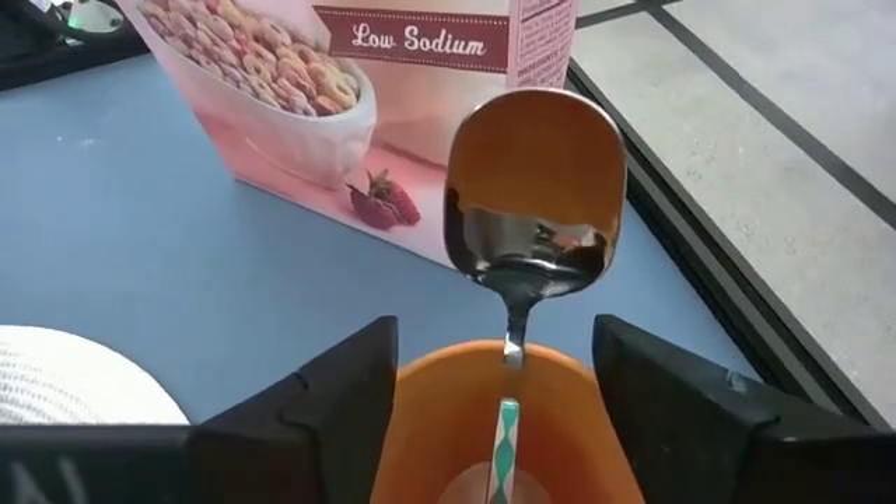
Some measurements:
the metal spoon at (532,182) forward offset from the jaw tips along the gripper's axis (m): 0.02
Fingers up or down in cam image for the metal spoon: up
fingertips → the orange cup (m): 0.04
